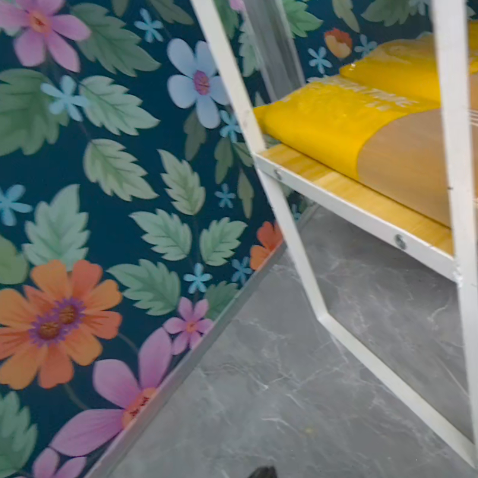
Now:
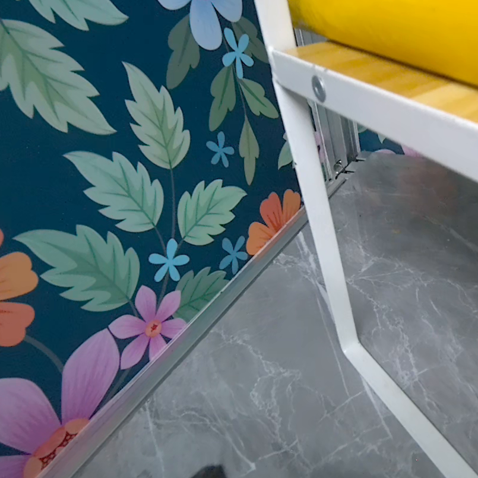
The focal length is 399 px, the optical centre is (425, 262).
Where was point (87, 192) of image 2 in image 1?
[144, 237]
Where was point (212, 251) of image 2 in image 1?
[226, 269]
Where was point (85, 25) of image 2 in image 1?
[136, 131]
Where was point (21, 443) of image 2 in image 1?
[119, 402]
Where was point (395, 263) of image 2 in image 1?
[354, 261]
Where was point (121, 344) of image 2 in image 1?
[172, 337]
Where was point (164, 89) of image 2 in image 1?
[184, 161]
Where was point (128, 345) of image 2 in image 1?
[176, 338]
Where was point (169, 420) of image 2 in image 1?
[213, 371]
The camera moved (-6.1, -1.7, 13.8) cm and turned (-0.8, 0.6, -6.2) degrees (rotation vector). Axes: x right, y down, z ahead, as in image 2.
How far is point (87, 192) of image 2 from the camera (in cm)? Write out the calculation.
Match in image 1: (144, 237)
Lens distortion: small
Corrected for the turn = (144, 237) rotated by (0.8, -0.6, 6.2) degrees = (142, 200)
Parallax in x = 142 - 87 = 55 px
Pixels from centre = 142 - 425 = -283 px
Depth = (focal length · move right - pixels from centre · move ahead) / parallax = (399 · (-6.1) - (-283) · 13.8) / 55 = (-2433.9 - (-3905.4)) / 55 = 1471.5 / 55 = 26.8 cm
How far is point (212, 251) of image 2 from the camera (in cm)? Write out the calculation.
Match in image 1: (226, 269)
Lens distortion: small
Corrected for the turn = (226, 269) rotated by (0.8, -0.6, 6.2) degrees = (221, 242)
Parallax in x = 221 - 212 = 9 px, too small to triangulate
Estimated depth ≈ 36.8 cm
